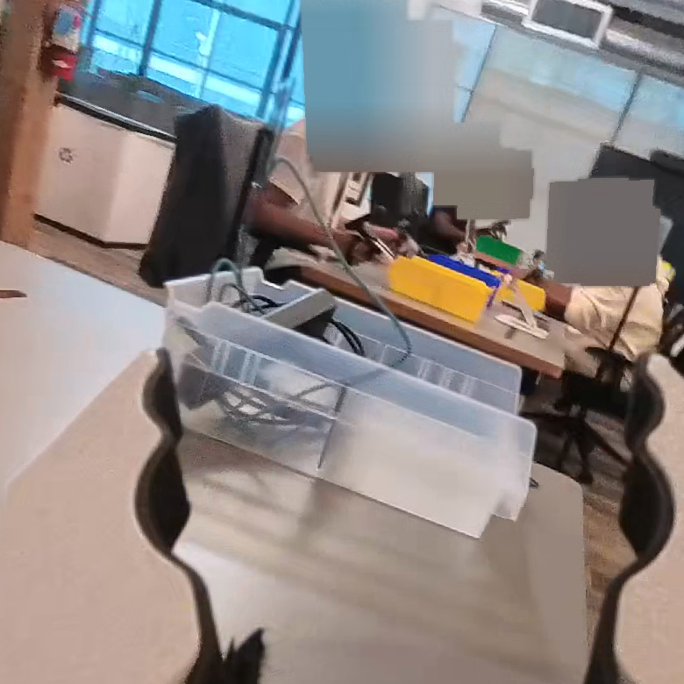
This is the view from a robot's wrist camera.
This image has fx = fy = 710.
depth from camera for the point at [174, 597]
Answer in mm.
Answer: ~78mm
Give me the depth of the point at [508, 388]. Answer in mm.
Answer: ~682mm
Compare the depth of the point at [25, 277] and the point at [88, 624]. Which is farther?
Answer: the point at [25, 277]
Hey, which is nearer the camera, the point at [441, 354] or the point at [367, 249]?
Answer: the point at [441, 354]
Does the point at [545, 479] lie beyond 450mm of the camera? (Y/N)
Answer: Y
